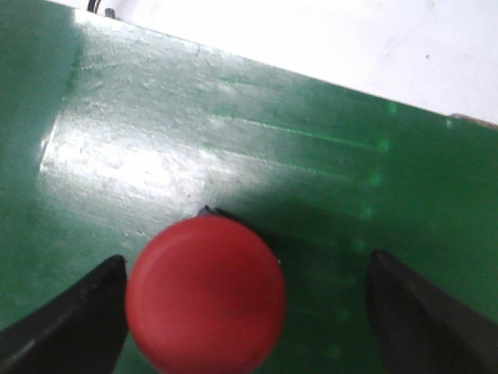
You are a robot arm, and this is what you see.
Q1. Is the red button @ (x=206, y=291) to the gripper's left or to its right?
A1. Left

